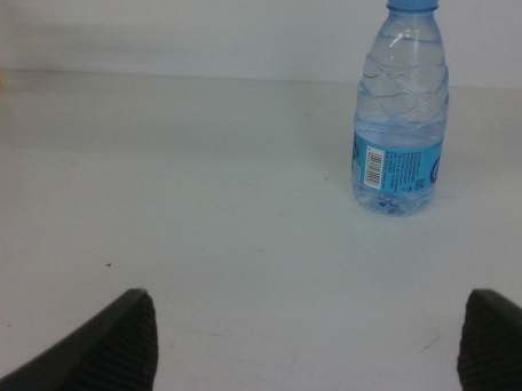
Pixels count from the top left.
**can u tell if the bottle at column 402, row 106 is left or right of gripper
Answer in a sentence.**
Horizontally, the bottle at column 402, row 106 is offset from the gripper to the right.

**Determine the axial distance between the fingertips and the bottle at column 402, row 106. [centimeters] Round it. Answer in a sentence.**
The approach-axis offset between the TCP and the bottle at column 402, row 106 is 23cm.

